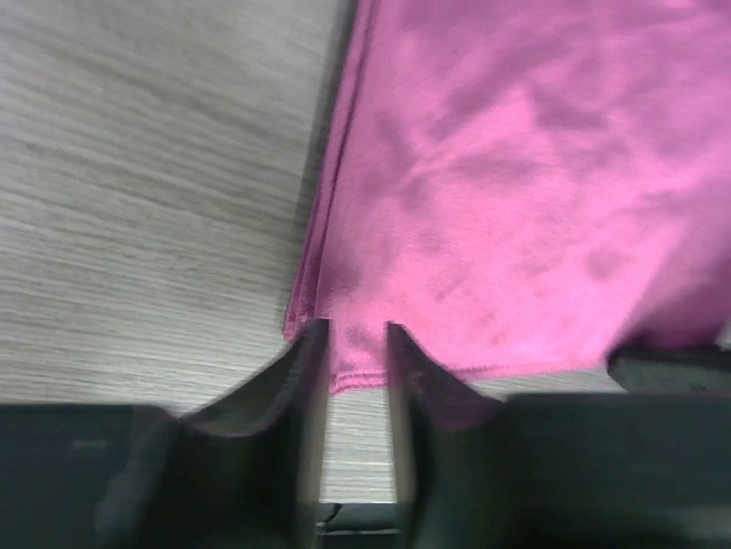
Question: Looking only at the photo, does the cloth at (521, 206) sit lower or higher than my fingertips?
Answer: Higher.

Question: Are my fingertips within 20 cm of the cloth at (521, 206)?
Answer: Yes.

